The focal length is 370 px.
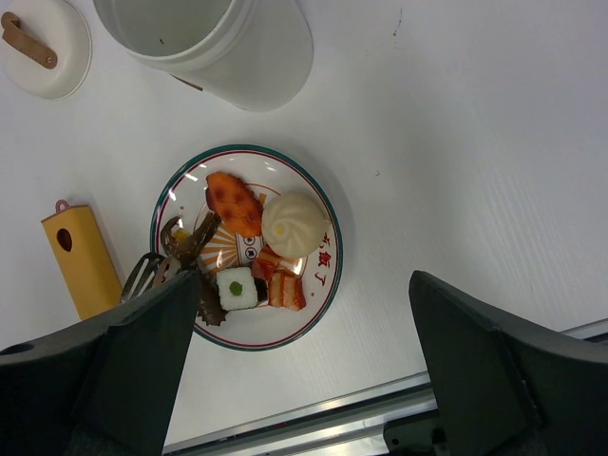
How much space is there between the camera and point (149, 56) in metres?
0.215

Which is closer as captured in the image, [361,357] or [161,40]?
[161,40]

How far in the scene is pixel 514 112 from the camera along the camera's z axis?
1.005 ft

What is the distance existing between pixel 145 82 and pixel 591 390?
1.429 feet

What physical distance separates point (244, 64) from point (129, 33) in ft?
0.242

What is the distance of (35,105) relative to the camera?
1.399 ft

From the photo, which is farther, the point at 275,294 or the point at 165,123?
the point at 165,123

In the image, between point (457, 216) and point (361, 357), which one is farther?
point (361, 357)

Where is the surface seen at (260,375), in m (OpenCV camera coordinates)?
(-0.050, 0.151, 0.391)

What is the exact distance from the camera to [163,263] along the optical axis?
37.8cm

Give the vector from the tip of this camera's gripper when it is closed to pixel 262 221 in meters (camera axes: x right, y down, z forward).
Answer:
(-0.039, -0.029, 0.187)

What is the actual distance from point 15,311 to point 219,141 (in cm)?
35.4

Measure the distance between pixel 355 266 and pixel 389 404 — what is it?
0.142 meters

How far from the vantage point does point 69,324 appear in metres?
0.448

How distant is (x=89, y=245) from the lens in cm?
40.3

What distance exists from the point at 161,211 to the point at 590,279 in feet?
1.294

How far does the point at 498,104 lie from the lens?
0.309m

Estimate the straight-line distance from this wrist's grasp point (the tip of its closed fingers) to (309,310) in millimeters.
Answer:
210

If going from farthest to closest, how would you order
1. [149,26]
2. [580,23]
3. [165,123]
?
1. [165,123]
2. [580,23]
3. [149,26]

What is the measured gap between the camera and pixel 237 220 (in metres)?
0.353

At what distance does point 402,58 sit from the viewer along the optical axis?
12.72 inches

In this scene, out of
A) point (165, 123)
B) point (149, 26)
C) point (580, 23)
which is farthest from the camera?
point (165, 123)

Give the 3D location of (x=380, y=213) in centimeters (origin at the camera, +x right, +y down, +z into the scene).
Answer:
(6.7, -1.7, 34.2)

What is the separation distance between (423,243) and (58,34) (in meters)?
0.427

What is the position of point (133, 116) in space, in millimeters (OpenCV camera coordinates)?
(-187, -124, 396)

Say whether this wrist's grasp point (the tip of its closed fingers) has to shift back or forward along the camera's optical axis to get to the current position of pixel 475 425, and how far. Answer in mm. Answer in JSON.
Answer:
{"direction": "back", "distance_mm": 56}

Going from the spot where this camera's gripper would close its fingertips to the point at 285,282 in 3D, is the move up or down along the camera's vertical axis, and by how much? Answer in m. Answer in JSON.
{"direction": "down", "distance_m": 0.029}
